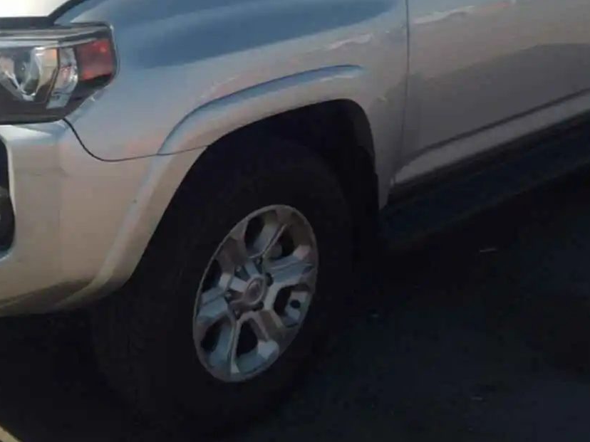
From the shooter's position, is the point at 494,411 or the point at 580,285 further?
the point at 580,285

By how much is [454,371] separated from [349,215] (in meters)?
0.73

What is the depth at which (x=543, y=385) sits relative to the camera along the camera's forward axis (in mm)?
3726

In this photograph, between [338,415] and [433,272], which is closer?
[338,415]

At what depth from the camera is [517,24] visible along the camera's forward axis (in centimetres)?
392

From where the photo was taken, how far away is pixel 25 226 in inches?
98.5

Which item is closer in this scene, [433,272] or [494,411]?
[494,411]

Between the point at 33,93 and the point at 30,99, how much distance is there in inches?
0.6

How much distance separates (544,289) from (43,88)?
2.60 metres

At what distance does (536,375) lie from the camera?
3787 millimetres

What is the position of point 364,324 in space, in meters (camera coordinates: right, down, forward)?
(0.25, 0.38, 4.04)

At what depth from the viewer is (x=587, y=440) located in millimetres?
3429

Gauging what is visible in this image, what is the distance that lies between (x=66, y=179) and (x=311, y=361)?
1249mm

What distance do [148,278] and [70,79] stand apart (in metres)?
0.60

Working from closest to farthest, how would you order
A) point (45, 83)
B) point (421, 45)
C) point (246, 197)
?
point (45, 83), point (246, 197), point (421, 45)

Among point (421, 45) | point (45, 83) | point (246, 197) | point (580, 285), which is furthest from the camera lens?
point (580, 285)

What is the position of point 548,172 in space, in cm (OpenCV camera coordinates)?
(100, -20, 436)

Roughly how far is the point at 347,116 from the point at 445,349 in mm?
1034

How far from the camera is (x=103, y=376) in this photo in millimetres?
3049

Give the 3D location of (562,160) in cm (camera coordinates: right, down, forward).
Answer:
(109, -25, 451)

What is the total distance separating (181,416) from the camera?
306 centimetres

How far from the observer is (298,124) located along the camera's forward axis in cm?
326

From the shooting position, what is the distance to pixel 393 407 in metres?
3.51
